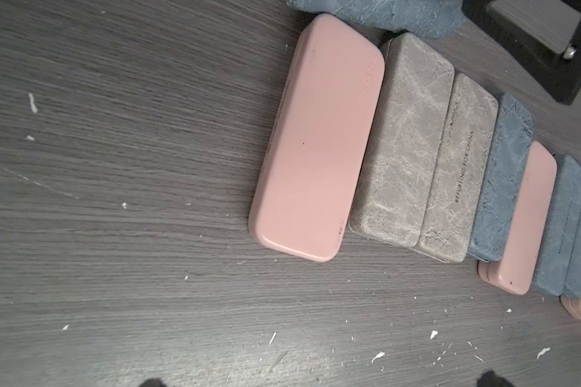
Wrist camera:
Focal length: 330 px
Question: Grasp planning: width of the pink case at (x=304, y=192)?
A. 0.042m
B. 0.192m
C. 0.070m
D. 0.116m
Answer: C.

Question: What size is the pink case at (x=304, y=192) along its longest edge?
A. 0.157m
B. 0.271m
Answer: A.

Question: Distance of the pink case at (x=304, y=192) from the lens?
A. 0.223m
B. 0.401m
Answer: A.

